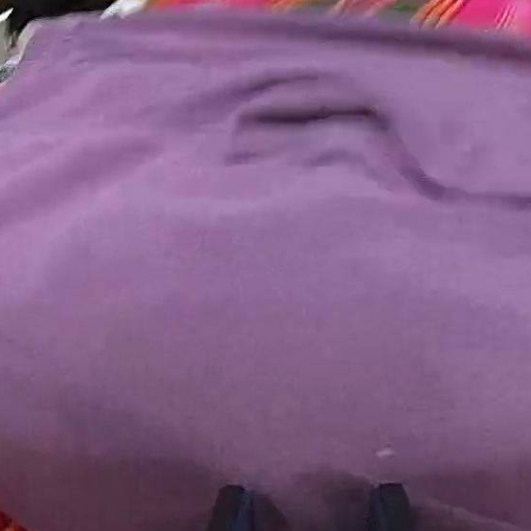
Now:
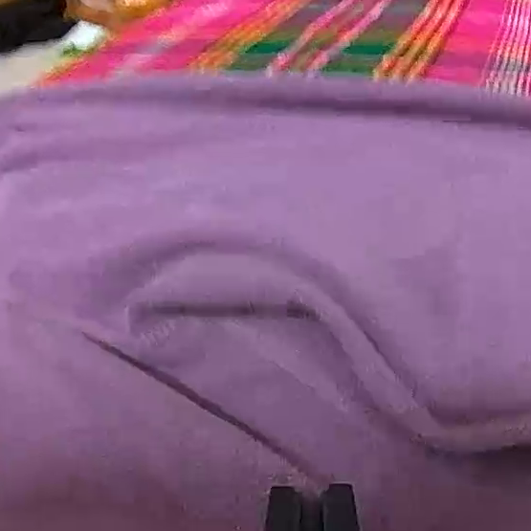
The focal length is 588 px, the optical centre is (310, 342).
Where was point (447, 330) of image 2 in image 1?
[473, 149]
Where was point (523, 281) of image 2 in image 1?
[526, 132]
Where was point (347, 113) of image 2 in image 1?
[387, 43]
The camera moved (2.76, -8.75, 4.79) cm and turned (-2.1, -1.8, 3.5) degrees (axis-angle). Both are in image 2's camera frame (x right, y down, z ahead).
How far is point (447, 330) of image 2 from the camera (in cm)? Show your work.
Match in image 1: (473, 149)
Lens distortion: too large to triangulate
Estimated depth ≈ 17.1 cm
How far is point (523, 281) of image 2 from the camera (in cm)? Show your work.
Match in image 1: (526, 132)
Lens distortion: too large to triangulate
Estimated depth ≈ 18.1 cm
